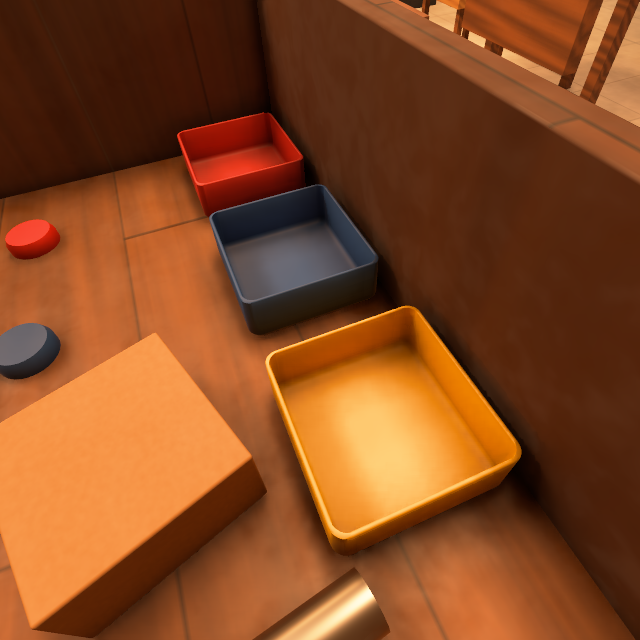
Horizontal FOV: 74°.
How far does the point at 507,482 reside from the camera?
27.6 centimetres

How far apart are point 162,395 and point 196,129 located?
0.384m

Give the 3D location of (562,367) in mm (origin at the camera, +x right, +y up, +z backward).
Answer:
(119, -23, -208)

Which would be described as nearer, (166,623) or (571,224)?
(571,224)

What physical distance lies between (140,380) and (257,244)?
210mm

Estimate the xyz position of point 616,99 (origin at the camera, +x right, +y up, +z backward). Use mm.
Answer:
(1656, 1232, -2377)

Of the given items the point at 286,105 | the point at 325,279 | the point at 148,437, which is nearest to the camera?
the point at 148,437

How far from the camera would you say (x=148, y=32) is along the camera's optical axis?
1.514 ft

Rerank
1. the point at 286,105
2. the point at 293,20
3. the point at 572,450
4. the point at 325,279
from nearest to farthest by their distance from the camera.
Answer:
the point at 572,450 → the point at 325,279 → the point at 293,20 → the point at 286,105

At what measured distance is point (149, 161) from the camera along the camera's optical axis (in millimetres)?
558

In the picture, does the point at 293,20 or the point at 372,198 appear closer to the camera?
the point at 372,198

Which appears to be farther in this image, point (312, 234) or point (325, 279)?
point (312, 234)

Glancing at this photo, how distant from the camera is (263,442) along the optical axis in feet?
0.992

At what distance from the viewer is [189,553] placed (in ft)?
0.828

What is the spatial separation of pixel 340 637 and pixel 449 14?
4.330 meters

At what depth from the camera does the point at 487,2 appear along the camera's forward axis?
1100 mm

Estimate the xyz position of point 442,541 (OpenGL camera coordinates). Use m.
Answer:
(0.074, -0.133, -0.256)

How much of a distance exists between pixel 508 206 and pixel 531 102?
0.045 meters

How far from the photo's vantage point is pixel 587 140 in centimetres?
16.2

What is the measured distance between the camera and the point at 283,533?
0.864 ft

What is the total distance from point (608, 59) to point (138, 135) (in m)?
1.881

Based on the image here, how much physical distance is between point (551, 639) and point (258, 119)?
0.564 meters

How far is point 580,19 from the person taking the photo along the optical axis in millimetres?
890
